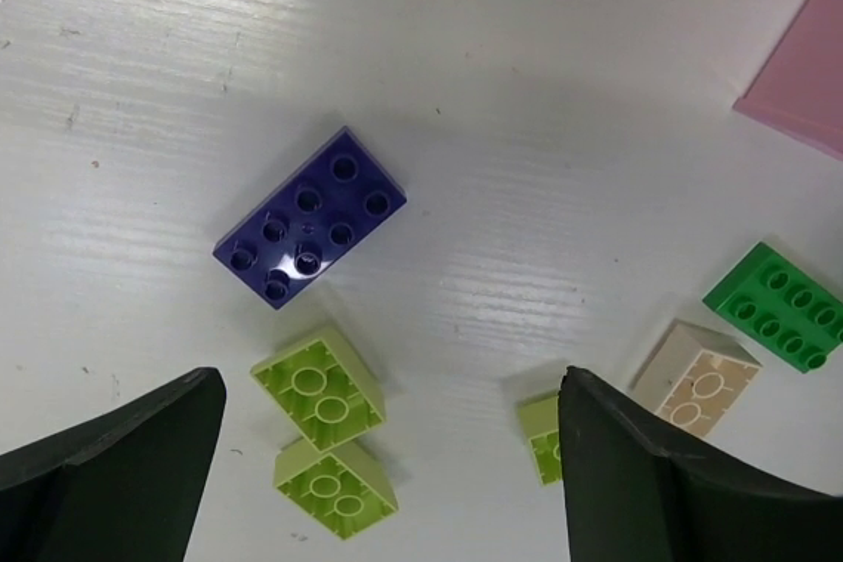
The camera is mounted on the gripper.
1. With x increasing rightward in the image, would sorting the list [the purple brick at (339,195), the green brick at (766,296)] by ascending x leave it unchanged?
yes
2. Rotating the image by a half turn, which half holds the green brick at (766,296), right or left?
left
